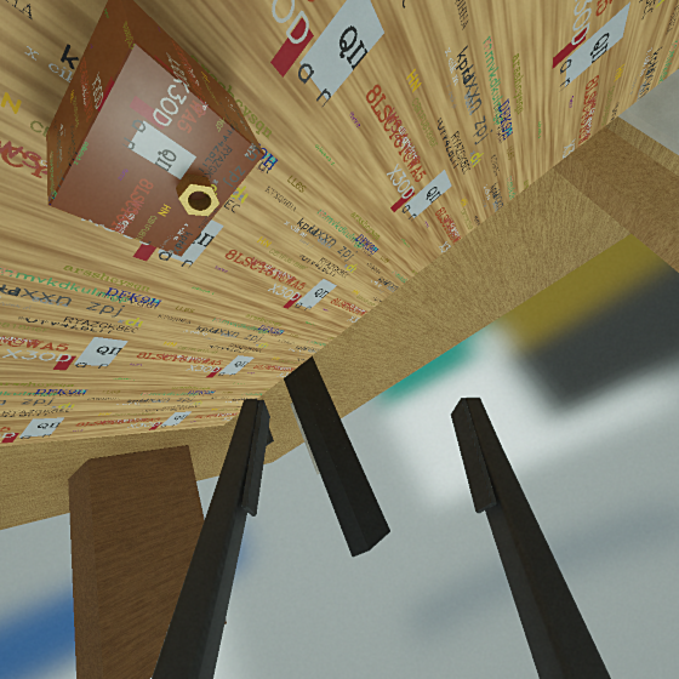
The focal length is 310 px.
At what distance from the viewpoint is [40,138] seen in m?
0.19

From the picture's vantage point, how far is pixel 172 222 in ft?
0.64

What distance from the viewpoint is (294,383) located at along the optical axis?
1988 millimetres

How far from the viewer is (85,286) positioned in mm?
286

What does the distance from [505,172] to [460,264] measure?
217.1 cm

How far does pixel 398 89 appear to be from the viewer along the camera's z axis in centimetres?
25.6

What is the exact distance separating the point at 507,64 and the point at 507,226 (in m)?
2.28

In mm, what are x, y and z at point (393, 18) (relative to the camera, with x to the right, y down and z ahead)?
(38, -223, 215)

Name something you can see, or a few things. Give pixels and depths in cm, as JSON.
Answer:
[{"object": "nut", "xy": [201, 204], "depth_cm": 18.8}, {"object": "box", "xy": [143, 133], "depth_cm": 15.1}]

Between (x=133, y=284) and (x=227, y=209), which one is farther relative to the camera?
(x=133, y=284)

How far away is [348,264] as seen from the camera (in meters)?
0.42

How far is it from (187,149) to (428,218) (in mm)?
326

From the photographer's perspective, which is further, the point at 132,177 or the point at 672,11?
the point at 672,11

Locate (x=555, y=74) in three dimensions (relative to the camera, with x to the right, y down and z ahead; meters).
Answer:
(0.217, -0.266, 0.309)

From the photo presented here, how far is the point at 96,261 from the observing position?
0.27 meters

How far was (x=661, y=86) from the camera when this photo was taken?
86.3 cm

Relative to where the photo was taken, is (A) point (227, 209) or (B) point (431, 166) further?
(B) point (431, 166)

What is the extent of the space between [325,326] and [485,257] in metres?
2.38
